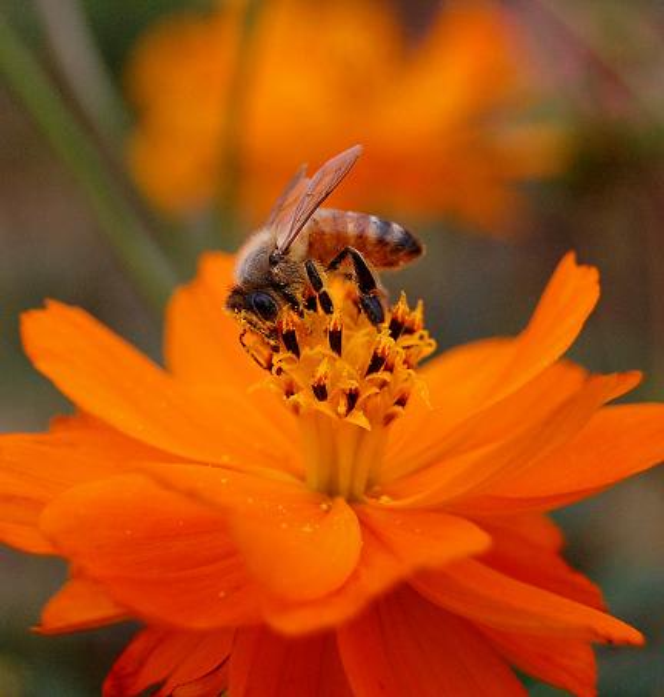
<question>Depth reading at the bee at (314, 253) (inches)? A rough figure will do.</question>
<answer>5 inches.</answer>
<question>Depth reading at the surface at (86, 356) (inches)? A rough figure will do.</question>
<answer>5 inches.</answer>
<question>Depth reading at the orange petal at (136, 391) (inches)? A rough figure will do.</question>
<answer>5 inches.</answer>
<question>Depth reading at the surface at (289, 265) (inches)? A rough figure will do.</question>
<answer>5 inches.</answer>
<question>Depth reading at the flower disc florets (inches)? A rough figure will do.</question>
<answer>5 inches.</answer>
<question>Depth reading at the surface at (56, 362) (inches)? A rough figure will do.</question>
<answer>5 inches.</answer>
